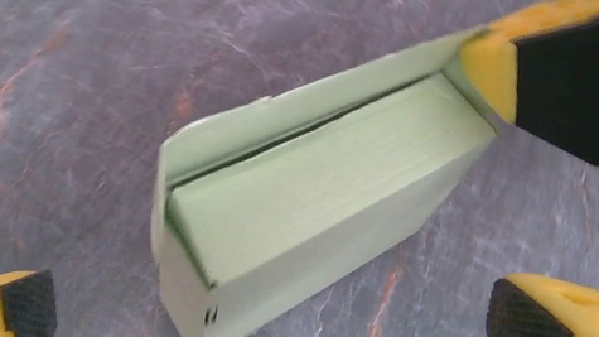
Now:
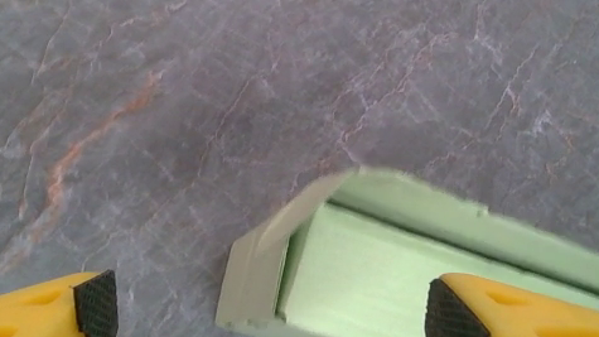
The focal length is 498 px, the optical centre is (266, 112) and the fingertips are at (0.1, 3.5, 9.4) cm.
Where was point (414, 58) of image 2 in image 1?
out of view
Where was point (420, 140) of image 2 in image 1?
[295, 27]
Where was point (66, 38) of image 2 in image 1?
out of view
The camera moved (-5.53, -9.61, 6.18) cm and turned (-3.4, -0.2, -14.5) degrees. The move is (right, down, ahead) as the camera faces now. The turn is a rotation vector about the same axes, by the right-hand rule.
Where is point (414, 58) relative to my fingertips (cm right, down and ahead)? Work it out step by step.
Match in image 1: out of view, so can't triangulate
Estimated depth ≈ 33.5 cm
Right of the camera = (x − centre x) × depth / focal length = (414 − 266) × 33.5 / 498 = 10.0 cm
Down from the camera = (y − centre y) × depth / focal length = (58 − 112) × 33.5 / 498 = -3.6 cm
From the fingertips = (right, down, depth) − fingertips = (10.0, -3.6, 33.5) − (0.1, 3.5, 9.4) = (9.9, -7.1, 24.1) cm
Would the fingertips close on that exact spot? no
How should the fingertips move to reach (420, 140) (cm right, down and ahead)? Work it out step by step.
Match in image 1: (295, 27)
Lens distortion: small
Without the rotation = (295, 27) rotated by (3.4, 0.2, 14.5) degrees = (321, 7)
Shift in y = 7 − 140 = -133 px
Pixels from centre = 7 − 112 = -105 px
Depth = (focal length × move down − pixels from centre × move ahead) / shift = (498 × (-9.61) − (-105) × 6.18) / (-133) = (-4785.78 − (-648.9)) / (-133) = -4136.88 / (-133) = 31.1 cm
Right of the camera = (x − centre x) × depth / focal length = (420 − 266) × 31.1 / 498 = 9.6 cm
Down from the camera = (y − centre y) × depth / focal length = (140 − 112) × 31.1 / 498 = 1.7 cm
From the fingertips = (right, down, depth) − fingertips = (9.6, 1.7, 31.1) − (0.1, 3.5, 9.4) = (9.5, -1.8, 21.7) cm
Would the fingertips close on that exact spot? no
